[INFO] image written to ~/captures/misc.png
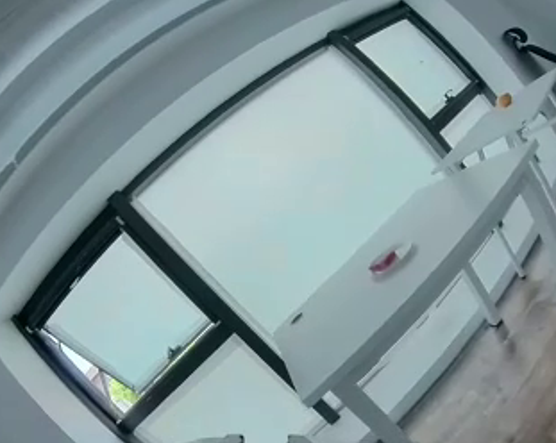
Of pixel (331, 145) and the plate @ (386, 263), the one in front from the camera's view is the plate @ (386, 263).
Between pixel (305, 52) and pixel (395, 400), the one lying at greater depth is pixel (305, 52).
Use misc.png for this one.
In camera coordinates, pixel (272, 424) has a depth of 120 cm.
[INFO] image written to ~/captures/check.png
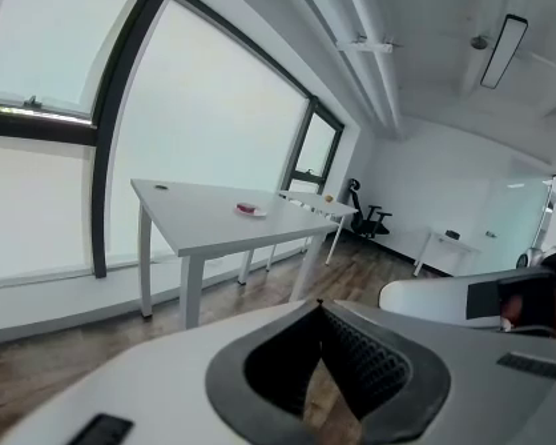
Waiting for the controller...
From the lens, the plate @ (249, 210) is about 87 cm away.
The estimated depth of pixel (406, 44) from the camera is 176 cm.
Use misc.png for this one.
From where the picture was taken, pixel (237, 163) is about 150 cm away.
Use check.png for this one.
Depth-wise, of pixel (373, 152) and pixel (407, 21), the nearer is pixel (407, 21).
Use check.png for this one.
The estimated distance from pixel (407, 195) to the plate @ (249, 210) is 305 cm.
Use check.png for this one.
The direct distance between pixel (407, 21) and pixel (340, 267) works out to 318 cm.
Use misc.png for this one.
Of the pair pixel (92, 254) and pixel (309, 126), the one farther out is pixel (309, 126).
